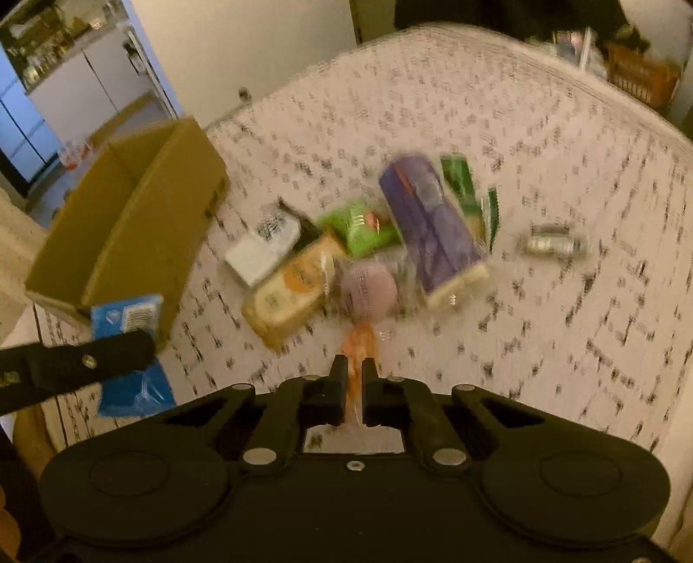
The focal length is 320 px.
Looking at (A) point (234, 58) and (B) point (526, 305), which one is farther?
(A) point (234, 58)

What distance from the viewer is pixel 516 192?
0.253 meters

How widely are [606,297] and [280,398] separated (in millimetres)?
223

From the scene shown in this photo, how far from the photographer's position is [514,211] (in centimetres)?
24.2

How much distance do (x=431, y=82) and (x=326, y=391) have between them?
1.367 ft

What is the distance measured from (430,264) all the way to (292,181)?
0.606 ft

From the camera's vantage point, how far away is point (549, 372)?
0.547ft

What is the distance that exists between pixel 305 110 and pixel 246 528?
43.6cm

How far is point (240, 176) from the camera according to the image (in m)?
0.338

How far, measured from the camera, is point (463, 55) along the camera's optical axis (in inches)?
15.29

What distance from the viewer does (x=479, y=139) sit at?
0.970 feet

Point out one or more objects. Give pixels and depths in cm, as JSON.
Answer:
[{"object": "yellow pastry", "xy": [293, 286], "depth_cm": 21.8}, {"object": "pink round snack", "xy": [368, 288], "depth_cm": 20.0}, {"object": "white-black packet", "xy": [264, 243], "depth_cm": 24.8}, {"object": "small orange packet", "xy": [361, 344], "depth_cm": 19.9}, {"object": "green packet", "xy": [362, 228], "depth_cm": 23.3}, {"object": "purple pack", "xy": [429, 230], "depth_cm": 19.6}]

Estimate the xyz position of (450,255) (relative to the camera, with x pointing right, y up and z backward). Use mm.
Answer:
(55, 17, -183)

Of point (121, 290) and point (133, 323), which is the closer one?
point (133, 323)

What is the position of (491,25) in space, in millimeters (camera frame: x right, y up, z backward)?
(253, 484, -417)

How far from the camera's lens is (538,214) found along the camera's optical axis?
0.234 m

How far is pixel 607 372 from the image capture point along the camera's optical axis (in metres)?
0.156

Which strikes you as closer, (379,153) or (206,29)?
(379,153)
